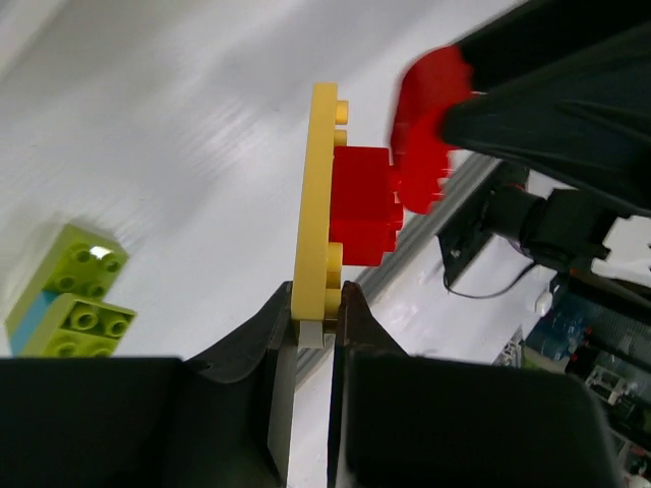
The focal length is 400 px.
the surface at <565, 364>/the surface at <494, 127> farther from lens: The surface at <565, 364>.
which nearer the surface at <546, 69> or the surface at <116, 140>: The surface at <546, 69>.
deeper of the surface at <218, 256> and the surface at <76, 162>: The surface at <218, 256>.
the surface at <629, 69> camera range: 4.3 in.
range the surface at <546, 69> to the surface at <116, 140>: 8.0 in.
